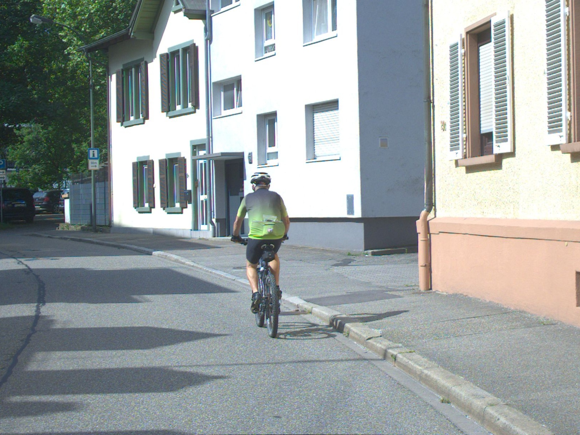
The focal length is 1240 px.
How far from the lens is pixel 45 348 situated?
12.4 m

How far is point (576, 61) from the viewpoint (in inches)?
463

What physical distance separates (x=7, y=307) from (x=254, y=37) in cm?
1755

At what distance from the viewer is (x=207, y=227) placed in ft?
123

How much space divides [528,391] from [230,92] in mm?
27747

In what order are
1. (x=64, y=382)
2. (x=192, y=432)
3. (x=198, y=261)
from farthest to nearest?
(x=198, y=261) → (x=64, y=382) → (x=192, y=432)

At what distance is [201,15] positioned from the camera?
117ft

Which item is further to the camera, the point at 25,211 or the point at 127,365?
the point at 25,211

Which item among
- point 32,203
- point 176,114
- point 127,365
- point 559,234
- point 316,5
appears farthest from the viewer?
point 32,203

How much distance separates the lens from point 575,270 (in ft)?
38.5

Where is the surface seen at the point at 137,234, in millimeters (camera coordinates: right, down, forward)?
(-5009, 547, 40708)

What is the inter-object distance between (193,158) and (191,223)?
2.02 metres

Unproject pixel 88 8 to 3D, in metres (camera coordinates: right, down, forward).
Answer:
(-8.67, -8.91, 53.34)

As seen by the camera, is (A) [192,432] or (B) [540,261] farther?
(B) [540,261]

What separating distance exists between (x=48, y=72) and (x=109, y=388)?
1908 inches

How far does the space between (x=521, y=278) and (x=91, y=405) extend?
5.78 metres

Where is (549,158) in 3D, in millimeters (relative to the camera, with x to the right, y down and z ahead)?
(2639, -596, 12618)

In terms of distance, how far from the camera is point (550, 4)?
497 inches

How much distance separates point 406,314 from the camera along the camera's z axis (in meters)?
14.3

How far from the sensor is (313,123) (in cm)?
3029

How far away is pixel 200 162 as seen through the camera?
37759mm

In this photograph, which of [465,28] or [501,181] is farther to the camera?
[465,28]

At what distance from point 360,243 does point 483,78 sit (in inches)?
535
